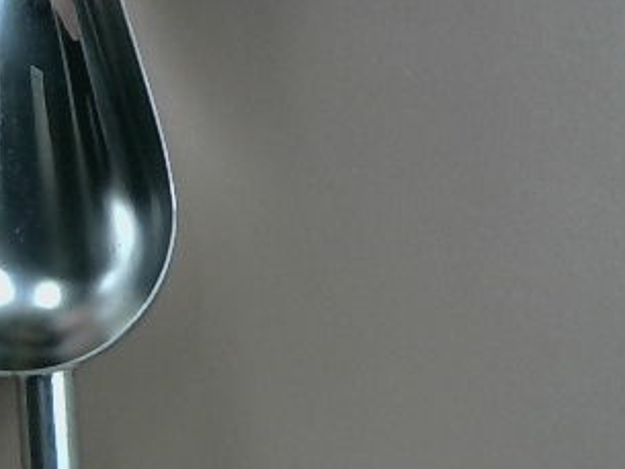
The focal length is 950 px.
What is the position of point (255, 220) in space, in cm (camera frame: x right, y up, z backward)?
(-2.0, 0.5, -33.8)

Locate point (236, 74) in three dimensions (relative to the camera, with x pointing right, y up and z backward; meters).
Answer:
(-0.027, 0.057, -0.335)

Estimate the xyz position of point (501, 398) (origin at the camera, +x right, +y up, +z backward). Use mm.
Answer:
(67, -58, -339)

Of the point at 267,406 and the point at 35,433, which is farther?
the point at 267,406

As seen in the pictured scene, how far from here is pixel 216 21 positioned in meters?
0.334

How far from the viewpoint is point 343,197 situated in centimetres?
33.6

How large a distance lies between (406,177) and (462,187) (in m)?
0.020

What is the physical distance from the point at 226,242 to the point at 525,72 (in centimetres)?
12.2

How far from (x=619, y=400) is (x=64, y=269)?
19.8cm

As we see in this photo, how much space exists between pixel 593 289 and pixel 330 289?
3.64 inches

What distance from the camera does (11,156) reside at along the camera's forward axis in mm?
321

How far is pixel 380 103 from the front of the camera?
33.3cm

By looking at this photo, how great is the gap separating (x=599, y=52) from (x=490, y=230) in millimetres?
73

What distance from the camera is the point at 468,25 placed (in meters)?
0.330

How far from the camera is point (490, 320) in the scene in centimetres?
33.7

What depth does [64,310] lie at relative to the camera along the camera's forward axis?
0.316 metres

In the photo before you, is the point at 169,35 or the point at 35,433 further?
the point at 169,35

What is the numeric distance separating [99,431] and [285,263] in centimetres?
9.1

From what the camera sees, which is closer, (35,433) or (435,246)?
(35,433)

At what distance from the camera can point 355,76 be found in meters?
0.333

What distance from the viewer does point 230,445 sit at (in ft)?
1.128
